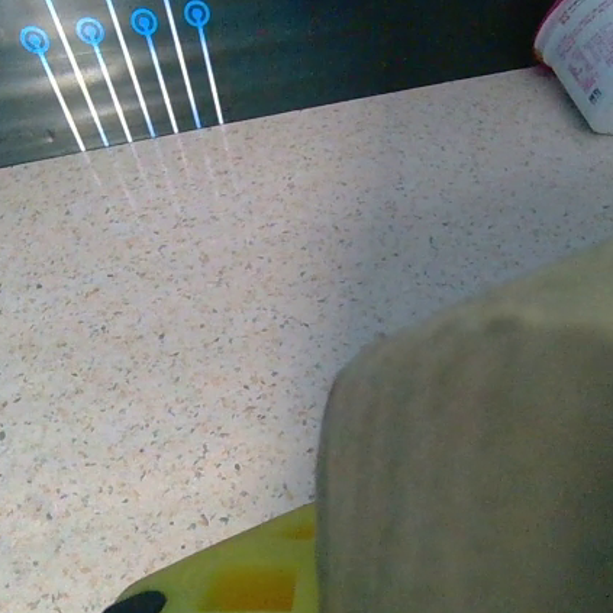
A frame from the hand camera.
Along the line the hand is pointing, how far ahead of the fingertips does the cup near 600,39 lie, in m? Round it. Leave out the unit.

0.39

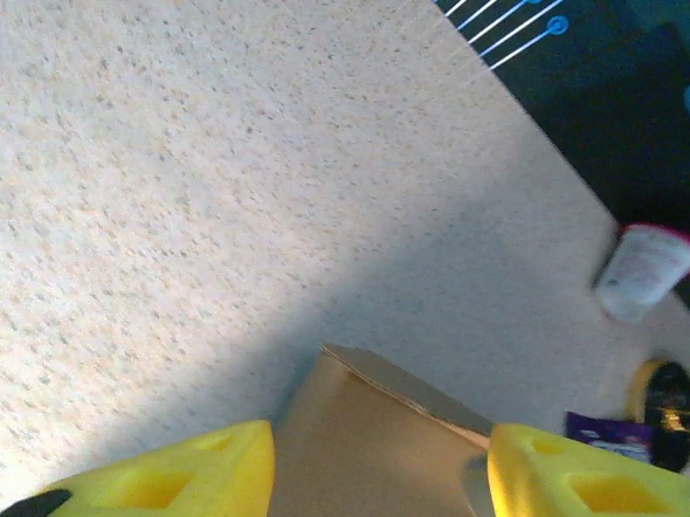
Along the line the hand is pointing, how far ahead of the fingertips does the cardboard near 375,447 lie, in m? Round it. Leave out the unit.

0.22

